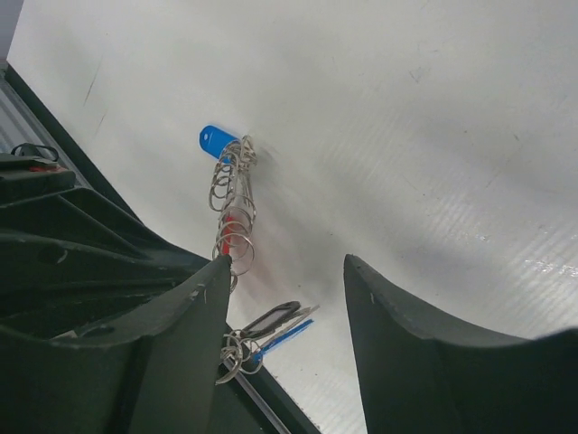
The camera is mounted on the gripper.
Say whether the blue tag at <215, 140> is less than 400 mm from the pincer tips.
Yep.
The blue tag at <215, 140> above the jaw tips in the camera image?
Yep.
